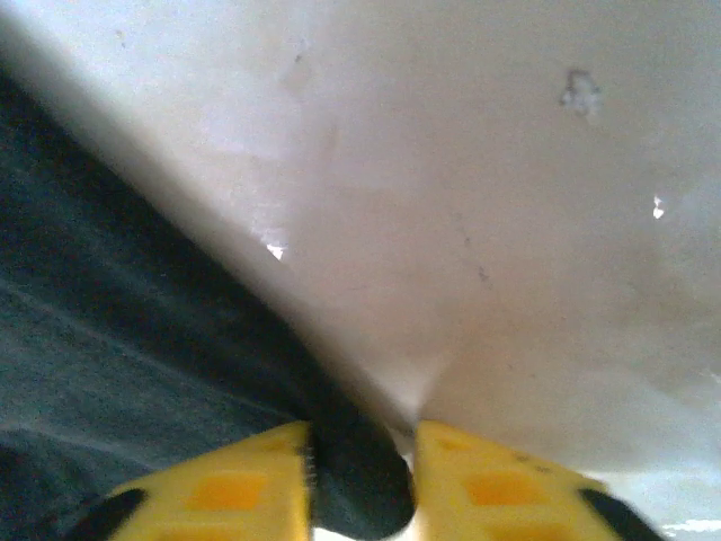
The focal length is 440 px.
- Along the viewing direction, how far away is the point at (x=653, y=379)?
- 71mm
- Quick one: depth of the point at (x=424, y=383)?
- 79mm
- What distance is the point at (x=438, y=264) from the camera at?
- 67mm
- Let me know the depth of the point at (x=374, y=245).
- 69mm
